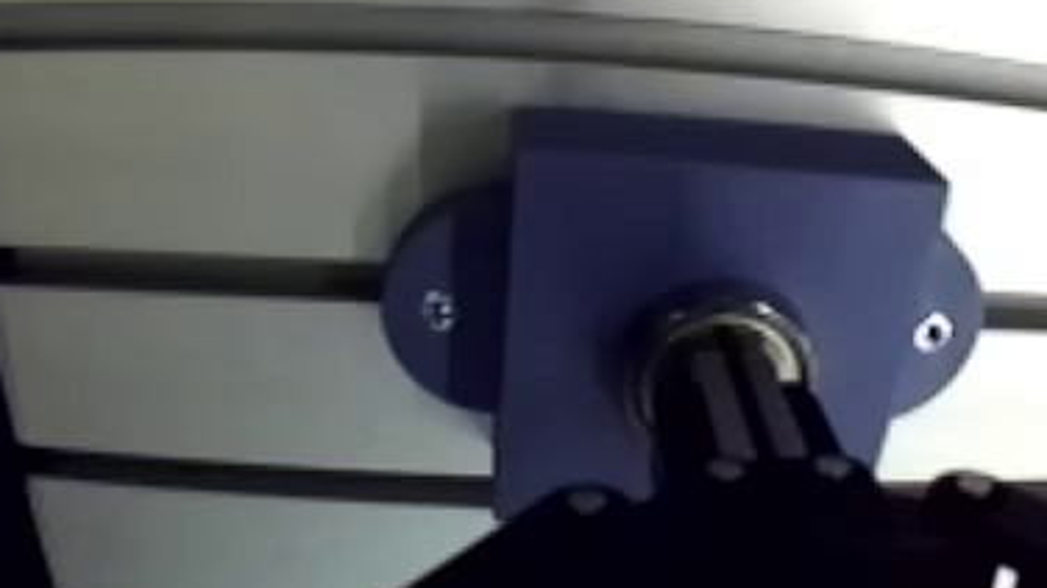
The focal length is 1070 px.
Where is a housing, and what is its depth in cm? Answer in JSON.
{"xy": [591, 235], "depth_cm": 17.7}
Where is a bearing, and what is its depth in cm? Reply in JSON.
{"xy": [678, 324], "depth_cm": 17.8}
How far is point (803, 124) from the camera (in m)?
0.192
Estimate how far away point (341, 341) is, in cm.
21.3
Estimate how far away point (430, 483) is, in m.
0.237
